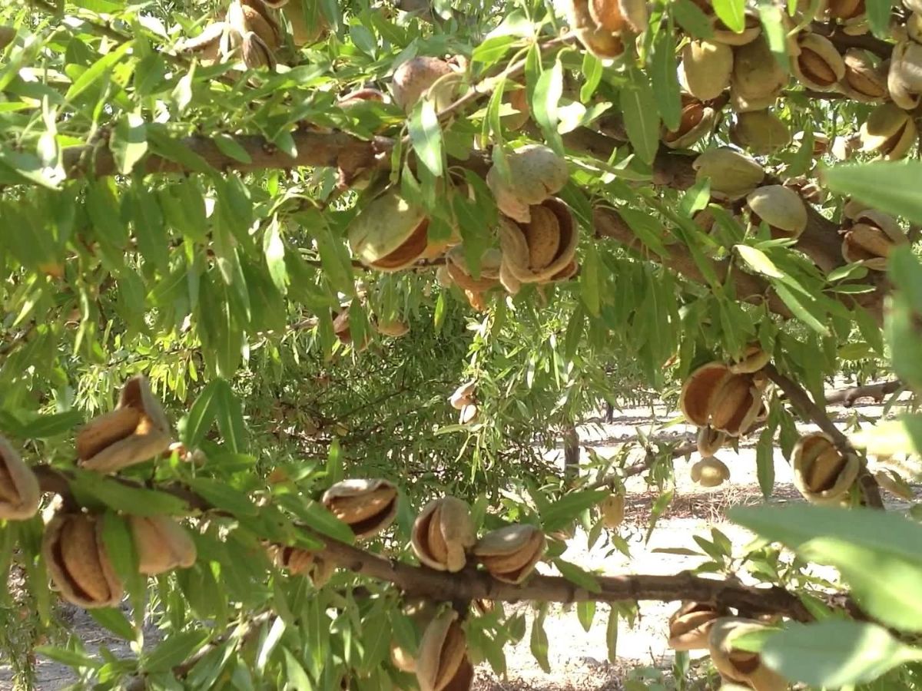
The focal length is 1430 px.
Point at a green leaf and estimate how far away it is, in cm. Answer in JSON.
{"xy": [126, 496], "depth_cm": 57.6}
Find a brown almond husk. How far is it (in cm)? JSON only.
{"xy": [125, 431], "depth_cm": 59.0}
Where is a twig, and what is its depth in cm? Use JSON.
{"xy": [509, 593], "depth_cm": 72.0}
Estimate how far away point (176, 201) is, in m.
0.611
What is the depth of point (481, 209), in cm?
64.8
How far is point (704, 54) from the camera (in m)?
0.712
